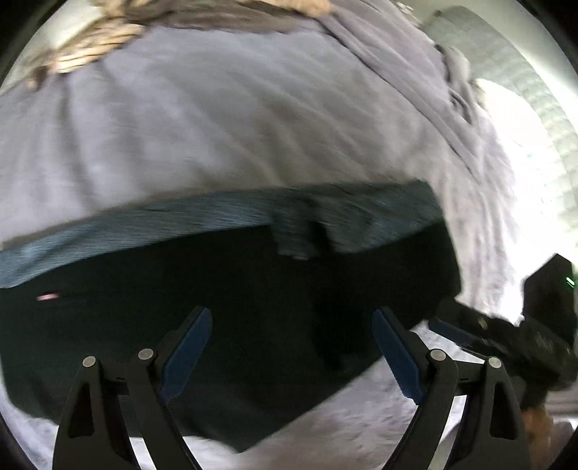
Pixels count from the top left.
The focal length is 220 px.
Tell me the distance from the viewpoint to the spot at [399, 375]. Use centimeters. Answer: 7.4 centimeters
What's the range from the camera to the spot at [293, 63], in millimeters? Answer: 203 millimeters
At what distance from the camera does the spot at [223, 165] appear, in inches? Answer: 6.0 inches
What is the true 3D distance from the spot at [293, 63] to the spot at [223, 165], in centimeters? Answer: 17.6 centimeters
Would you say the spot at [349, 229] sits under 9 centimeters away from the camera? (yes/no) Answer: no
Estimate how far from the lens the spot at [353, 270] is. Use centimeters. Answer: 16.6 centimeters
